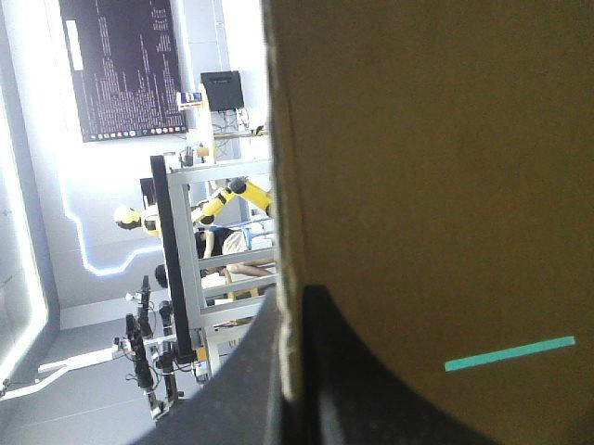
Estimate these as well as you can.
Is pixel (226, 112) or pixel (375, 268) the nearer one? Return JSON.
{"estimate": "pixel (375, 268)"}

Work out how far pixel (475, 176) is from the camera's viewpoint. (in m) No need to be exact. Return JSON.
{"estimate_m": 0.15}

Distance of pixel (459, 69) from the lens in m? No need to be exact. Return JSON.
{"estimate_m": 0.15}

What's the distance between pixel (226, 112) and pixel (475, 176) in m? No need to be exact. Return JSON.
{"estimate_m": 3.94}

